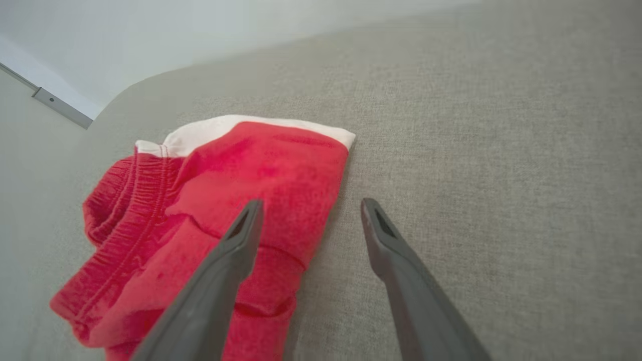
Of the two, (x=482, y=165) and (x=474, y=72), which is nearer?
(x=482, y=165)

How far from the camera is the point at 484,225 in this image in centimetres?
10.2

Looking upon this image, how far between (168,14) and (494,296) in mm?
580

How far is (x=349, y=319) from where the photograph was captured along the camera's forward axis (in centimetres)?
10.0

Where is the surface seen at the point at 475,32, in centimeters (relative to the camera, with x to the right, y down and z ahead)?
(10.9, -10.4, 16.8)

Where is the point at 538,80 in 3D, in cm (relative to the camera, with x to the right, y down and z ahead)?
(12.1, -5.5, 13.1)

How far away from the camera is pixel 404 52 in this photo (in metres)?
0.176

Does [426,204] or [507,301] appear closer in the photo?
[507,301]

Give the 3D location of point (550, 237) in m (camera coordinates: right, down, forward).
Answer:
(0.091, 0.023, 0.094)

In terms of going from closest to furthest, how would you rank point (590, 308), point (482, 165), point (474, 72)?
point (590, 308) → point (482, 165) → point (474, 72)

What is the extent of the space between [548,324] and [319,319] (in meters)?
0.084

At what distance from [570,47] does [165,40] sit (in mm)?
596

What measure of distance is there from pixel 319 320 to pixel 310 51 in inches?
8.06

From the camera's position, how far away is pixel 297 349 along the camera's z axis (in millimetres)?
102

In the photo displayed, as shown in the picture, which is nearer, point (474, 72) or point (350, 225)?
point (350, 225)

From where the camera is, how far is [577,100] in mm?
119

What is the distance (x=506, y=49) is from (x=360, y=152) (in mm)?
117

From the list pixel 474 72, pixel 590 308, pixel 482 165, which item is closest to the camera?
pixel 590 308

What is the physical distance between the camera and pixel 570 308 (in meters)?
0.082

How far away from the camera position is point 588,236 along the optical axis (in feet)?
0.296

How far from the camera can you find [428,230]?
4.23 inches

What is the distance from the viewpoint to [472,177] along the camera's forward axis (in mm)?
113
